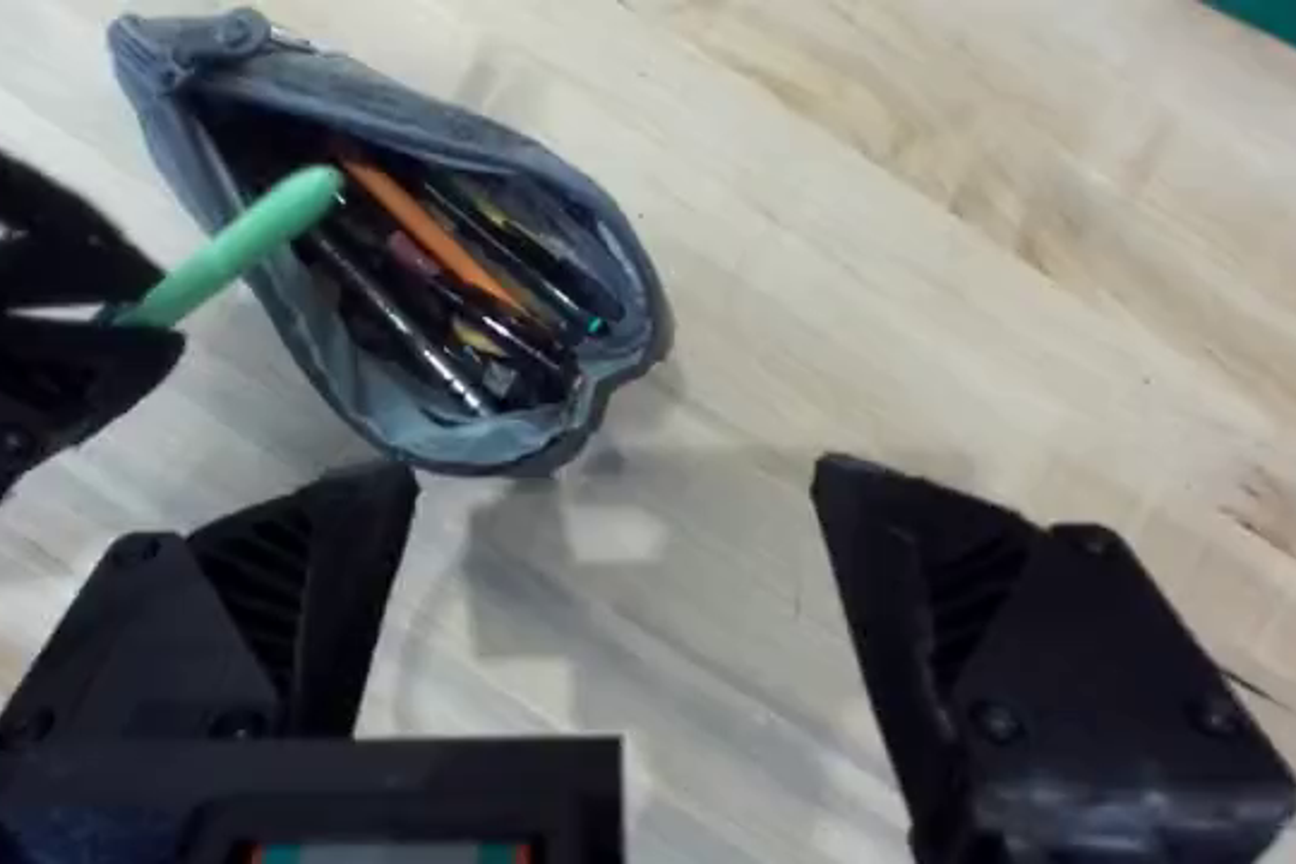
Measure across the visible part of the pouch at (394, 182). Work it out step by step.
True size: about 9.7 cm
Endpoints: (271, 320), (461, 108)
Size in pixels = sqrt((461 - 271)^2 + (320 - 108)^2) = 285 px
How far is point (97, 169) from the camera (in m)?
0.383
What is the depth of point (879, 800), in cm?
38.1
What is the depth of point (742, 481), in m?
0.382
